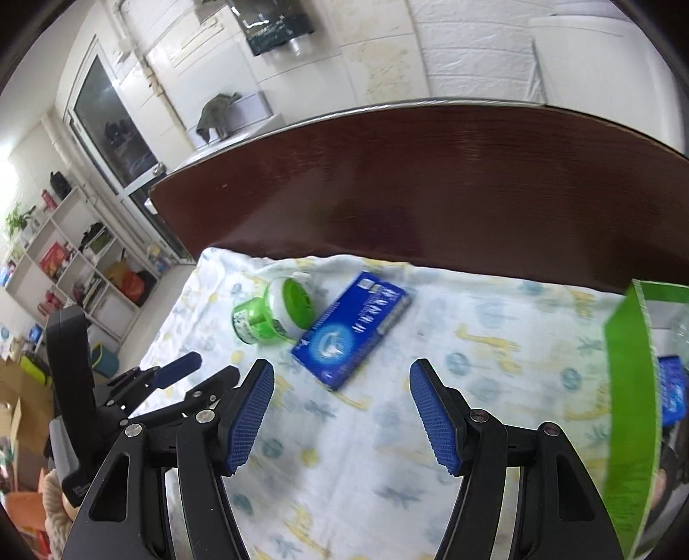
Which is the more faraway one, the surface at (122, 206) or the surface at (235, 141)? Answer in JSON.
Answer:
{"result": "surface at (122, 206)"}
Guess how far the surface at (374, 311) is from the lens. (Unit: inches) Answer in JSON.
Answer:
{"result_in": 9.1}
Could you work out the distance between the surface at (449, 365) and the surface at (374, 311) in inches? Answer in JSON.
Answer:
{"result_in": 3.2}
